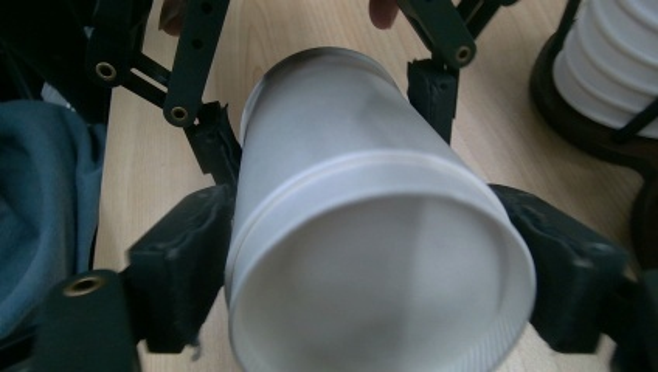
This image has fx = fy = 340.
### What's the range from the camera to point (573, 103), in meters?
0.180

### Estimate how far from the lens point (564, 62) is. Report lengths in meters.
0.181

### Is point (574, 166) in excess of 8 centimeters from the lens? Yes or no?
Yes

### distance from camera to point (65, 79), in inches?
14.8

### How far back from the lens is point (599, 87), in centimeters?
16.4

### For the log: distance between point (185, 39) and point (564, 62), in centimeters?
19.1

